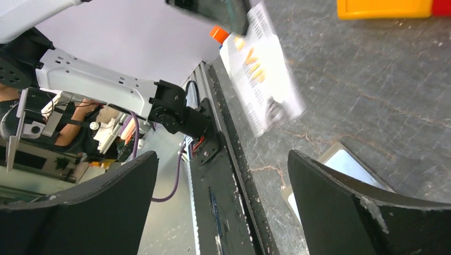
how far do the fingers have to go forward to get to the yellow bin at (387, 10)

Around 20.2 centimeters

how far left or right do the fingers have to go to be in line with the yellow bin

19.7 centimeters right

